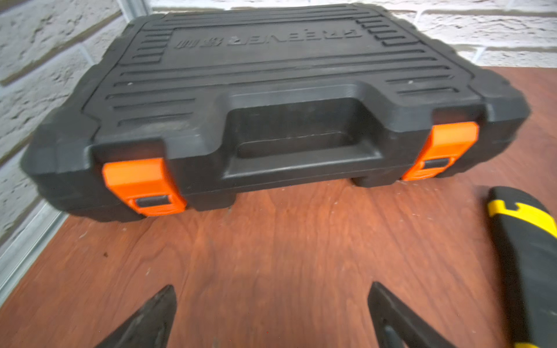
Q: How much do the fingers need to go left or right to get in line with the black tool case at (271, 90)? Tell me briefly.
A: Looks like 0.002 m to the left.
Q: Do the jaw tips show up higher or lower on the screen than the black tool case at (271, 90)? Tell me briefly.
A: The jaw tips are lower in the image.
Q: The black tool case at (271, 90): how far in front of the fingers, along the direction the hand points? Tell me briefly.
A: 0.103 m.
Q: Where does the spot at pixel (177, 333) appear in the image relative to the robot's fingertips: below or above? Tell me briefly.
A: The spot at pixel (177, 333) appears below the robot's fingertips in the image.
